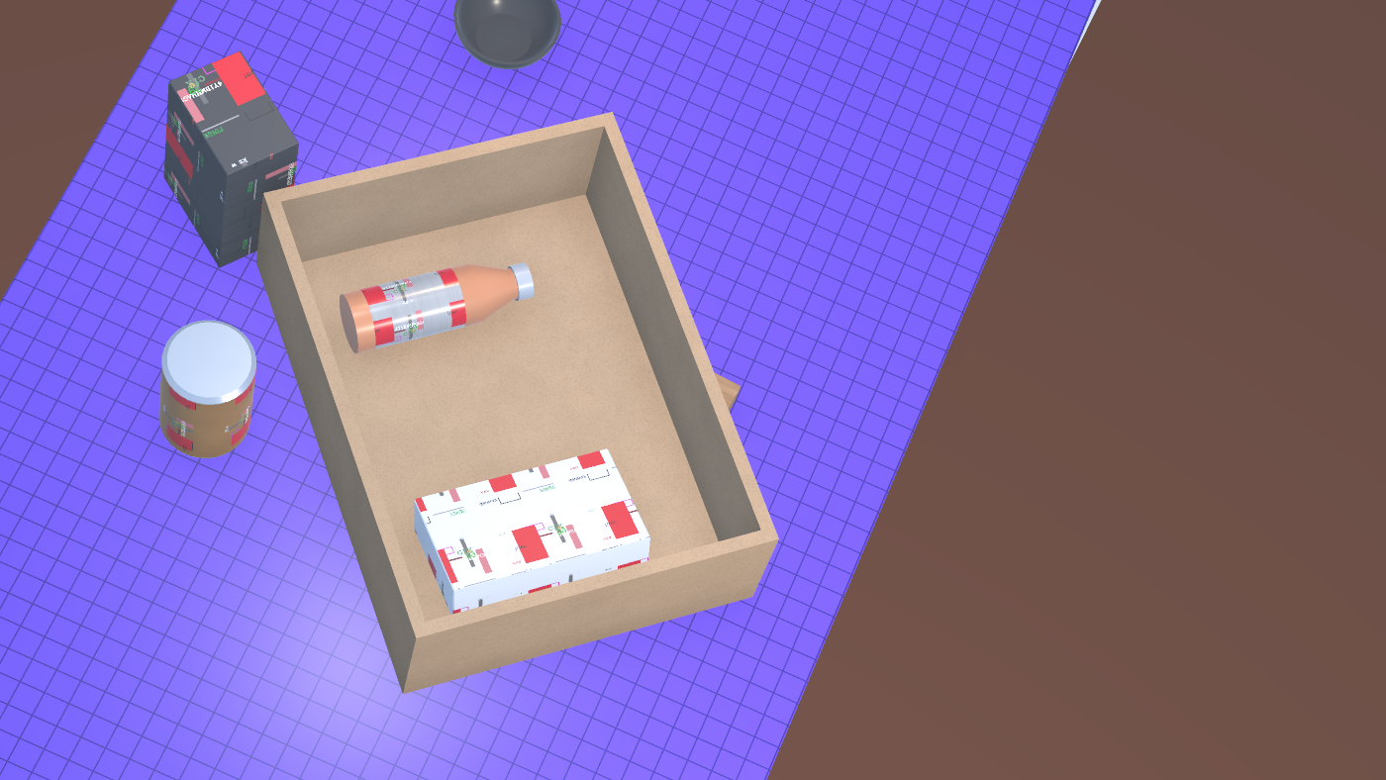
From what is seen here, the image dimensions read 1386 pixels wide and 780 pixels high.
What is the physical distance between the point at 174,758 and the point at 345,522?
242mm

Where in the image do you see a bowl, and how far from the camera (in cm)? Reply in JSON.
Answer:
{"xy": [507, 30], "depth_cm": 303.8}

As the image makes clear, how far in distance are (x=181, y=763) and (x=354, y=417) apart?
301 millimetres

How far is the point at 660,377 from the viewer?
2.901 metres

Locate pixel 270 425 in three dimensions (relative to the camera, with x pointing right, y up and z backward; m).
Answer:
(-0.345, -0.029, -2.843)

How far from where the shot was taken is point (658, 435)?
2.892 metres

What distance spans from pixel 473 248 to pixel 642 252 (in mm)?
163

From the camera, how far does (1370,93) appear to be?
14.105 feet

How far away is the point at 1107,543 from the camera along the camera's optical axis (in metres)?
3.970

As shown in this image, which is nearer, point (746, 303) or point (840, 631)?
point (746, 303)

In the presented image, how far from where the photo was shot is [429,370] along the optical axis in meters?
2.884

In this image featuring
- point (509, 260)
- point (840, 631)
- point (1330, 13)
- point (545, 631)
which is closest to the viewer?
point (545, 631)

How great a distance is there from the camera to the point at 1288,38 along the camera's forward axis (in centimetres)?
431.6

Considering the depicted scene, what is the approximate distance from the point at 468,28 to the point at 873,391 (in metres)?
0.476

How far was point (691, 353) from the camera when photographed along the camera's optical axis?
2801mm

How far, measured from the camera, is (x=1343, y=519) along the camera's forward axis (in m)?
4.033

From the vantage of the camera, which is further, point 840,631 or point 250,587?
point 840,631

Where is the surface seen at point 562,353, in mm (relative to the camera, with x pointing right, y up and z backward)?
(-109, 30, -2911)
